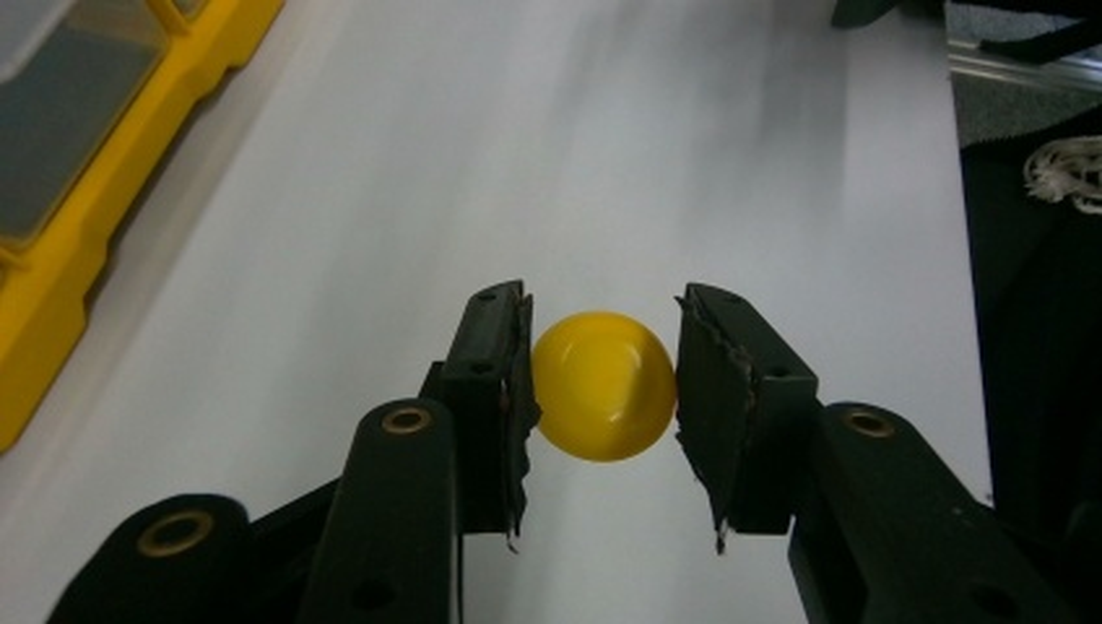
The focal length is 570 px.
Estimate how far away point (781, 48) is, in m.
0.284
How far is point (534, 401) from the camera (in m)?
0.091
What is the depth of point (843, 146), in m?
0.259
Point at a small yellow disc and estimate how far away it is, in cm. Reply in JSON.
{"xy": [601, 370], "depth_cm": 9.1}
